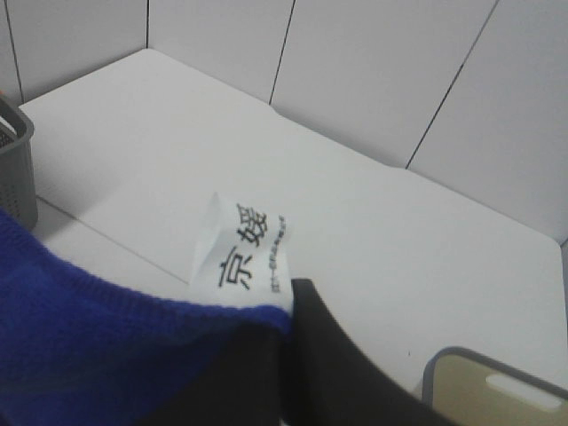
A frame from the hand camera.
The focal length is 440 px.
If I'm looking through this camera, how far away is point (x=450, y=402)? Roughly is fine.
Answer:
21 inches
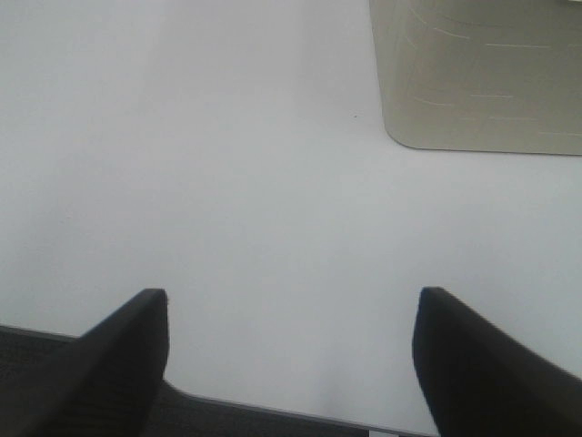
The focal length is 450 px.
If I'm looking through this camera, how far away is point (x=280, y=343)? Roughly is fine.
Answer:
13 inches
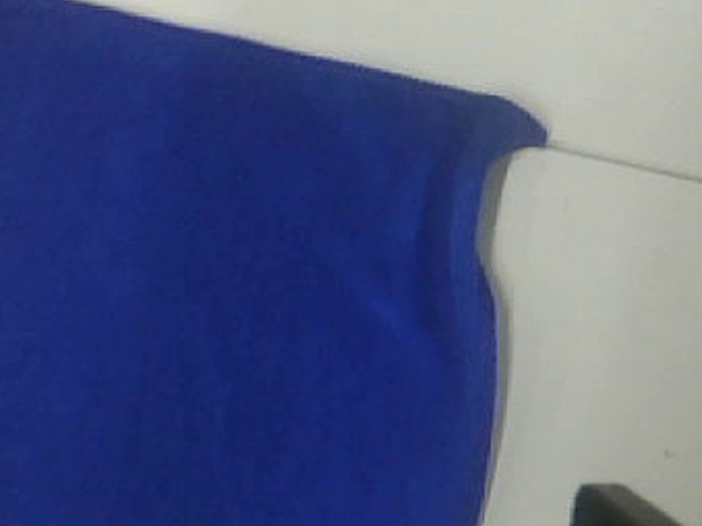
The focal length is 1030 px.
If I'm looking through this camera, how far away is point (x=568, y=351)? Roughly is fine.
Answer:
13 inches
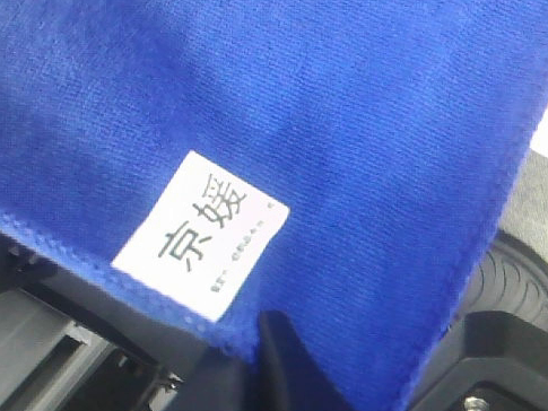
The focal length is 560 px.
If I'm looking through this camera, how far away is point (x=89, y=405)? Roughly is fine.
Answer:
15 inches
